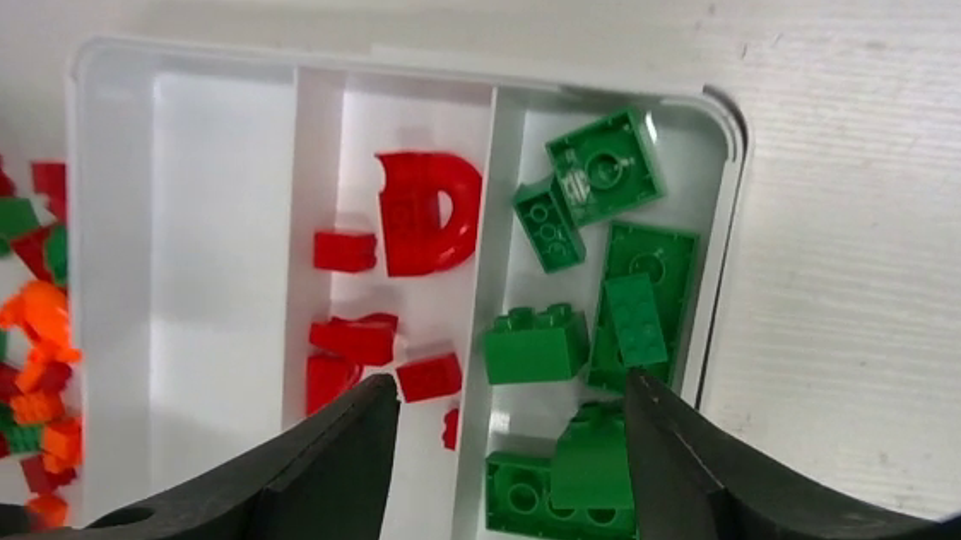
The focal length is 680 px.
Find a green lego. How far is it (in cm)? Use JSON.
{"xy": [532, 346], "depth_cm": 23.8}
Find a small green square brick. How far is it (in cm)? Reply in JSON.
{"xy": [542, 212], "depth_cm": 24.7}
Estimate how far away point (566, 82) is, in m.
0.21
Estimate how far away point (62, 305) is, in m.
0.33
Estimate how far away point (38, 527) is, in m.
0.20
